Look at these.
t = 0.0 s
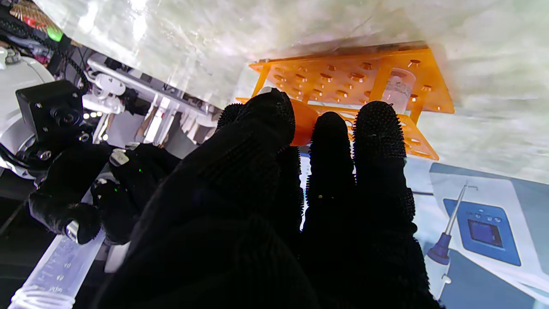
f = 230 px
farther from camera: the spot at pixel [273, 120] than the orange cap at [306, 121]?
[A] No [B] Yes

[A] No

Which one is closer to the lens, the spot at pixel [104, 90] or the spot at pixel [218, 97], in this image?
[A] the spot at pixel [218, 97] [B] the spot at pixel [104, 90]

[A] the spot at pixel [218, 97]

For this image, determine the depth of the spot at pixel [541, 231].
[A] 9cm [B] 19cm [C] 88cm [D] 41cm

[D] 41cm

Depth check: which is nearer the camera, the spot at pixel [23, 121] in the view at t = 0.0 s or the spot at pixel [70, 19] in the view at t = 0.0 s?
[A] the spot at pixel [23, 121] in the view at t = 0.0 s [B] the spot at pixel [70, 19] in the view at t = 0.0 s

[A] the spot at pixel [23, 121] in the view at t = 0.0 s

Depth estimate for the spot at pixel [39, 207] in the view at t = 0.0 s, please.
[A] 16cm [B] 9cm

[A] 16cm

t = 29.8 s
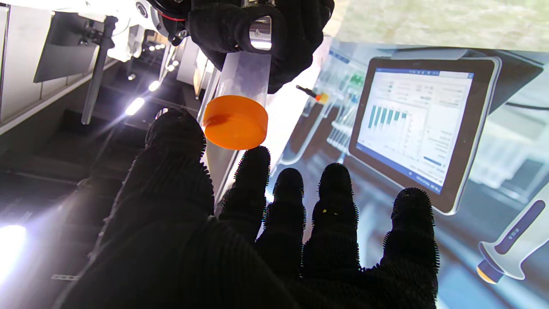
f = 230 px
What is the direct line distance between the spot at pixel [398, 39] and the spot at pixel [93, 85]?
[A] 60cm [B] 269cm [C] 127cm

[C] 127cm

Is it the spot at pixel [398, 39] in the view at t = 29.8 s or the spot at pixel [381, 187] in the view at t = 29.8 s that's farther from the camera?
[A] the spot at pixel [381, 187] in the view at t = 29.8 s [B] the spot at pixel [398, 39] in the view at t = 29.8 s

[A] the spot at pixel [381, 187] in the view at t = 29.8 s

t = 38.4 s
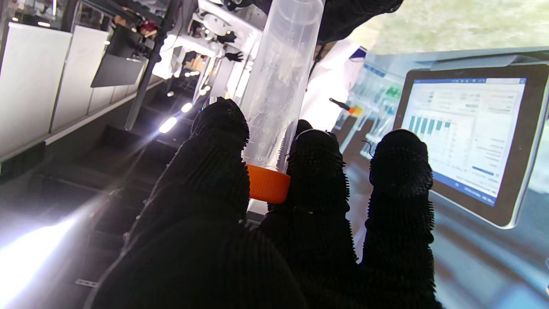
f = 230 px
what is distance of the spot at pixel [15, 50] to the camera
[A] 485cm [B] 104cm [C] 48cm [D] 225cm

[D] 225cm

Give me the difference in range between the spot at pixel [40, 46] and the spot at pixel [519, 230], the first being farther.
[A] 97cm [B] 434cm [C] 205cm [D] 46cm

[C] 205cm

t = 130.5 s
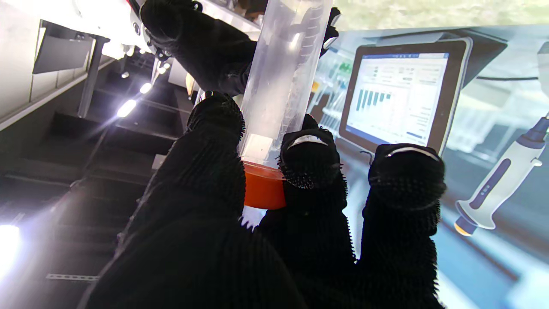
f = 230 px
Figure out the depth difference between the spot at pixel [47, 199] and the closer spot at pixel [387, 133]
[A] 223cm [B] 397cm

[A] 223cm

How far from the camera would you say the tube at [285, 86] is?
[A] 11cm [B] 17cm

[A] 11cm

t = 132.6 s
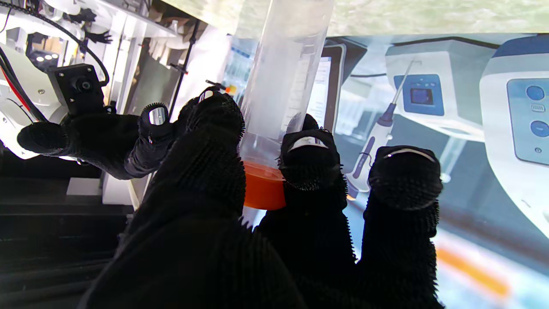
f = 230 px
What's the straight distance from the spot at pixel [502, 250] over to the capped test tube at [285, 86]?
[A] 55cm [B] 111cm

[A] 55cm

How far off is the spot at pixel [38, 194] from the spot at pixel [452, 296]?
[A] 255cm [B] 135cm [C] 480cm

[C] 480cm

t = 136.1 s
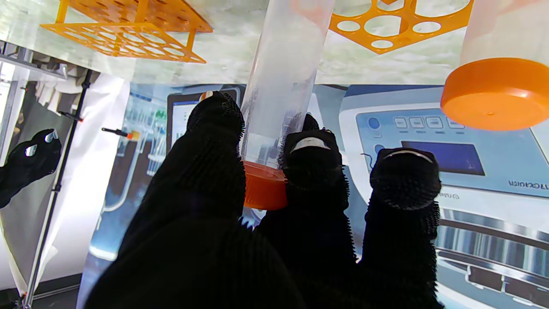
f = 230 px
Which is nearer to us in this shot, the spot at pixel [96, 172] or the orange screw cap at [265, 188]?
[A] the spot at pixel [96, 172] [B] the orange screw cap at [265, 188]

[B] the orange screw cap at [265, 188]

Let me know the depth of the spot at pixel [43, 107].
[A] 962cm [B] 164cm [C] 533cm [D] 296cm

[B] 164cm

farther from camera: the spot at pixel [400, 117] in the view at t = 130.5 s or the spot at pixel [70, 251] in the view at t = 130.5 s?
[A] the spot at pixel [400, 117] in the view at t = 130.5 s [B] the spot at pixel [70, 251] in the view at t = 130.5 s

[B] the spot at pixel [70, 251] in the view at t = 130.5 s

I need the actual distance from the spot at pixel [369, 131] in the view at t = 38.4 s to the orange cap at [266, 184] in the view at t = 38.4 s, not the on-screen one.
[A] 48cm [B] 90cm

[B] 90cm

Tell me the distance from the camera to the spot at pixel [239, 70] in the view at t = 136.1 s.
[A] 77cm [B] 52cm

[B] 52cm

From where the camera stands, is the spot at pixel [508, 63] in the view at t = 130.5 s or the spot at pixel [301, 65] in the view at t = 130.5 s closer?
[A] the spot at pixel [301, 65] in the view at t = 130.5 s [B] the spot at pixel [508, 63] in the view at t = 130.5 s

[A] the spot at pixel [301, 65] in the view at t = 130.5 s

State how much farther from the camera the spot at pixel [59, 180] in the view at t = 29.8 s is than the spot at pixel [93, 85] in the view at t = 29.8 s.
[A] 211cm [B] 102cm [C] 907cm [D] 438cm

[A] 211cm

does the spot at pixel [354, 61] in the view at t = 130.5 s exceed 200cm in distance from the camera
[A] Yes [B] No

[B] No

